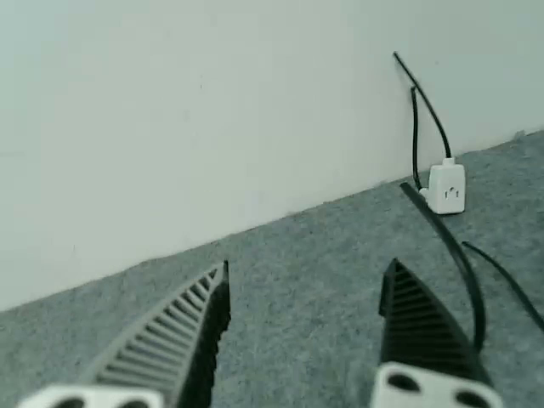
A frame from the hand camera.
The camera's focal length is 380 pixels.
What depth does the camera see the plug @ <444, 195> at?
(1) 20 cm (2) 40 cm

(2) 40 cm

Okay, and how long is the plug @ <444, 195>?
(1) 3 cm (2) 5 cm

(2) 5 cm

